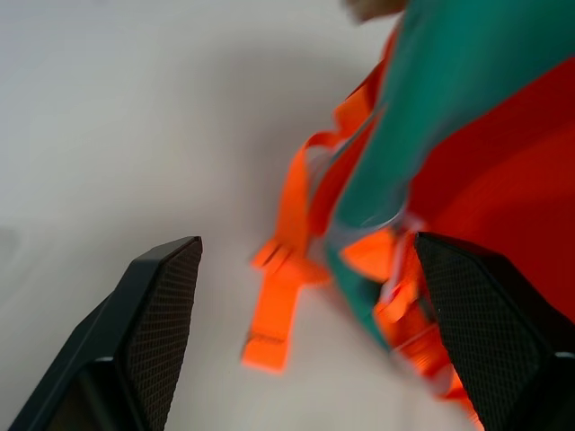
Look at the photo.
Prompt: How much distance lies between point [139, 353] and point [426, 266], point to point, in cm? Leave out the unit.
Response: 7.5

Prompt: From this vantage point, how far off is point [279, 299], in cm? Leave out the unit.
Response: 22.1

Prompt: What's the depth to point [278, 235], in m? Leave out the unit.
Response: 0.234

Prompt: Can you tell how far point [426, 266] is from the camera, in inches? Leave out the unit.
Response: 3.8

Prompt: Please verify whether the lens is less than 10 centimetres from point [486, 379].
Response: yes

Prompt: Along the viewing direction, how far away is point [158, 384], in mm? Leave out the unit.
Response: 68

